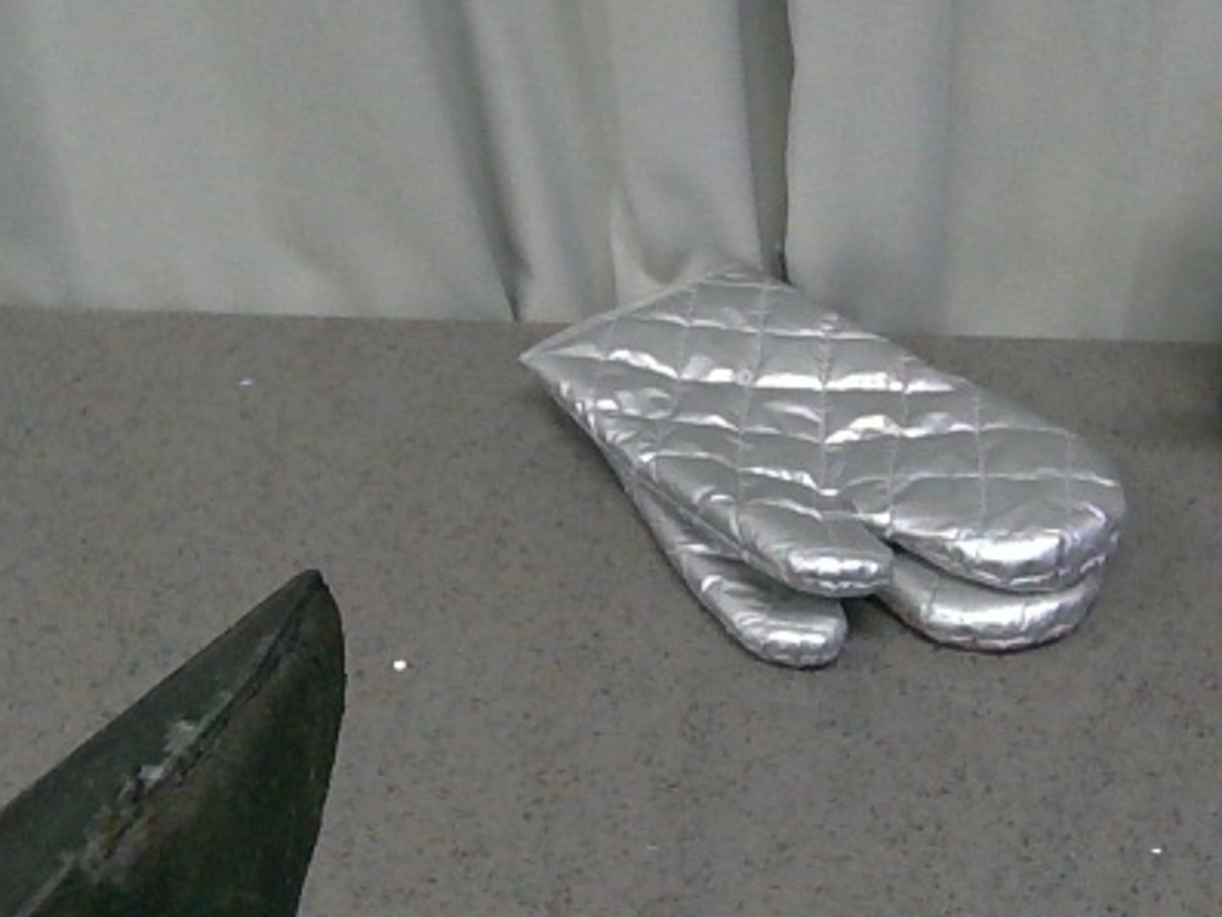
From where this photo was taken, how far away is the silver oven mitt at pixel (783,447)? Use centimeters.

About 54.1 centimeters from the camera.

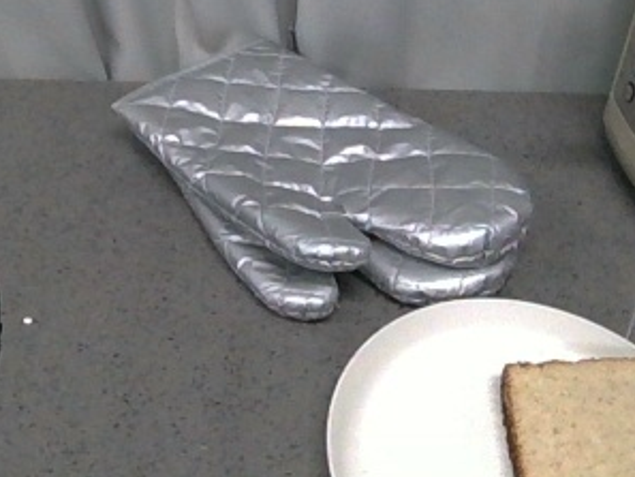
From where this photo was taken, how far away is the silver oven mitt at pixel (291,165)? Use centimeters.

About 54.2 centimeters from the camera.

